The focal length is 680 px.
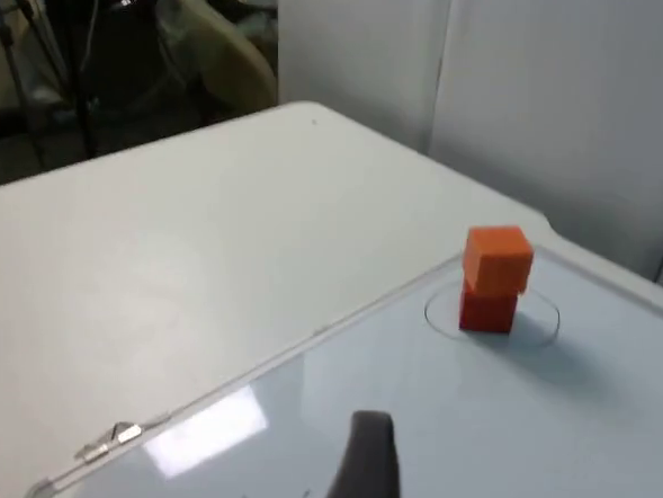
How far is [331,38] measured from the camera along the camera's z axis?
1.163 m

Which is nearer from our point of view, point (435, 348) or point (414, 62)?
point (435, 348)

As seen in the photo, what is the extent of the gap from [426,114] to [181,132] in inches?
77.60

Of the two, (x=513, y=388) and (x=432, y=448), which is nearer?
(x=432, y=448)

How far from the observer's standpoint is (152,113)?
3.000 m

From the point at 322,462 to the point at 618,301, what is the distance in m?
0.380

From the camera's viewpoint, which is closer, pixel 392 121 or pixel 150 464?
pixel 150 464

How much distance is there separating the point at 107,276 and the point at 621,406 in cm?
52.7

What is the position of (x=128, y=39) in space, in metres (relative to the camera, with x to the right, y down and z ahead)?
(-0.982, -1.011, 3.390)

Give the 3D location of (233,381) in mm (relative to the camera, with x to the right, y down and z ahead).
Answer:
(-88, 119, 613)

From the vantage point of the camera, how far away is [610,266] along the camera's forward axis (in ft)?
2.585

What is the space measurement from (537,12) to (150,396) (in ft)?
2.074

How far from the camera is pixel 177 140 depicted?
1027 mm

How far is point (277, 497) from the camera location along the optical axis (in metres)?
0.511

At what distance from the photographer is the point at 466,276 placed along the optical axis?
66.0cm

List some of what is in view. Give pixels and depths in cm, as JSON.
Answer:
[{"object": "orange cube", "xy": [496, 257], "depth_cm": 61.7}, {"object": "red cube", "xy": [487, 310], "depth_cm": 65.6}]

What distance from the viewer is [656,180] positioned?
2.635ft

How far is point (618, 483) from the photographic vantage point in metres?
0.533
